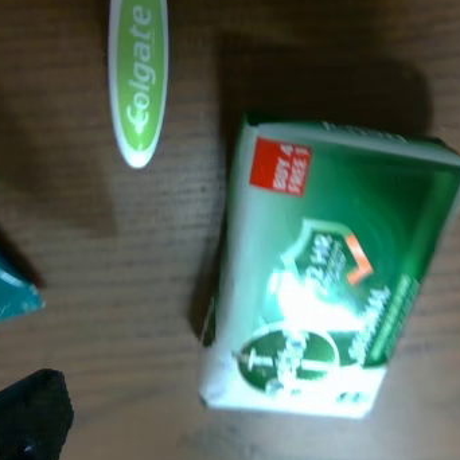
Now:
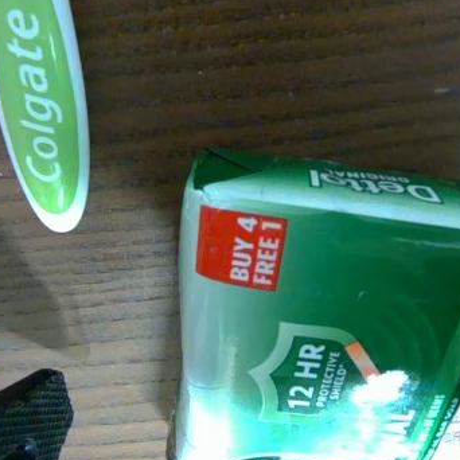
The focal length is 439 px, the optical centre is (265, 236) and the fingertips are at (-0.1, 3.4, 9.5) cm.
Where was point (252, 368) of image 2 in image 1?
[282, 253]
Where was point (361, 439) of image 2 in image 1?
[352, 311]
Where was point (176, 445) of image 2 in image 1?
[216, 327]
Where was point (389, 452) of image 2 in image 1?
[371, 323]
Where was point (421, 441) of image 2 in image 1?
[393, 315]
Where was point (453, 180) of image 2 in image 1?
[416, 136]
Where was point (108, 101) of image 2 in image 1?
[180, 73]
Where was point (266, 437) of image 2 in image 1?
[287, 310]
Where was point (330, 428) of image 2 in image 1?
[332, 302]
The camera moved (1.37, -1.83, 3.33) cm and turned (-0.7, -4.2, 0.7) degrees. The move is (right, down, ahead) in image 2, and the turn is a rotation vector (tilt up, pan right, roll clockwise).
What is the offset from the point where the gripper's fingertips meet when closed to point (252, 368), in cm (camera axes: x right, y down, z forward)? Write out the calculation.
In image 1: (282, 253)
Lens distortion: small
With the camera's turn undone = (282, 253) rotated by (0.7, 4.2, -0.7) degrees = (315, 247)
Parallax in y = 247 − 368 = -121 px
Pixels from centre = 247 − 236 = 11 px
Depth = (focal length × move down − pixels from centre × move ahead) ÷ parallax = (439 × (-1.83) − 11 × 3.33) ÷ (-121) = (-803.37 − 36.63) ÷ (-121) = -840 ÷ (-121) = 6.9 cm
Right of the camera = (x − centre x) × depth ÷ focal length = (252 − 265) × 6.9 ÷ 439 = -0.2 cm
Down from the camera = (y − centre y) × depth ÷ focal length = (368 − 236) × 6.9 ÷ 439 = 2.1 cm
From the fingertips = (right, down, depth) − fingertips = (-0.2, 2.1, 6.9) − (-0.1, 3.4, 9.5) = (-0.1, -1.3, -2.6) cm
Is that point where the fingertips would close? no
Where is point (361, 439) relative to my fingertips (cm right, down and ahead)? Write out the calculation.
In image 1: (352, 311)
Lens distortion: small
With the camera's turn undone = (352, 311) rotated by (0.7, 4.2, -0.7) degrees = (387, 305)
Parallax in y = 305 − 439 = -134 px
Pixels from centre = 305 − 236 = 69 px
Depth = (focal length × move down − pixels from centre × move ahead) ÷ parallax = (439 × (-1.83) − 69 × 3.33) ÷ (-134) = (-803.37 − 229.77) ÷ (-134) = -1033.14 ÷ (-134) = 7.7 cm
Right of the camera = (x − centre x) × depth ÷ focal length = (361 − 265) × 7.7 ÷ 439 = 1.7 cm
Down from the camera = (y − centre y) × depth ÷ focal length = (439 − 236) × 7.7 ÷ 439 = 3.6 cm
From the fingertips = (right, down, depth) − fingertips = (1.7, 3.6, 7.7) − (-0.1, 3.4, 9.5) = (1.8, 0.2, -1.8) cm
Is that point where the fingertips would close? yes
